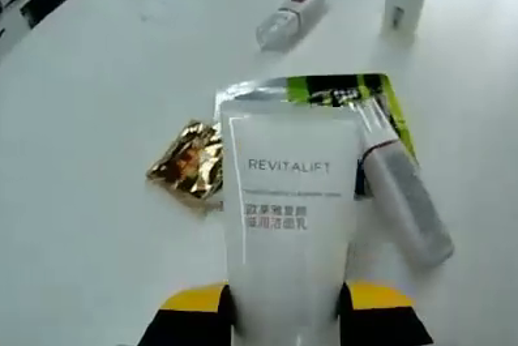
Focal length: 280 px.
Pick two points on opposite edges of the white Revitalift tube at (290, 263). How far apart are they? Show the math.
Physical size ~ 4.5 cm
Opposite edges: (227, 263), (345, 263)
Size in the image = 345 - 227 = 118 px
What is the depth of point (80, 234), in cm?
18.7
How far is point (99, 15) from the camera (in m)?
0.402
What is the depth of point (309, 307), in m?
0.096
